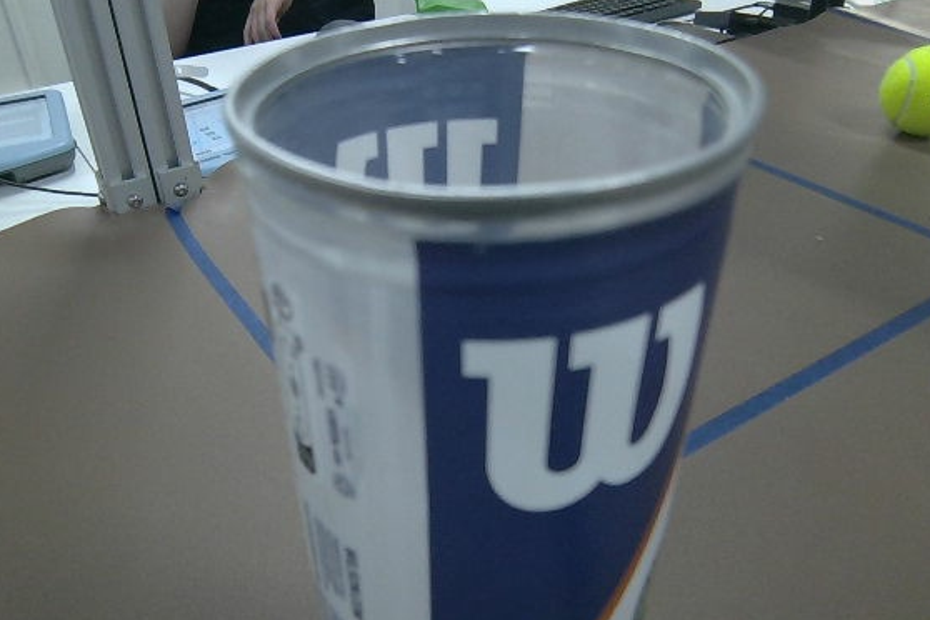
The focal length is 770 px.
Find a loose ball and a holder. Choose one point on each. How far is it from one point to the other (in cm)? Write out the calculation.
Loose ball: at (919, 85), depth: about 58.1 cm
Holder: at (515, 434), depth: about 10.2 cm
Offset in the image plane: about 41.9 cm
Depth offset = 58.1 - 10.2 = 47.9 cm
Distance = sqrt(offset in the image plane^2 + depth offset^2) = sqrt(41.9^2 + 47.9^2) = 63.6 cm
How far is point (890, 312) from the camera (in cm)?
42.3
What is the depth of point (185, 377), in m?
0.400
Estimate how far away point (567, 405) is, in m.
0.100
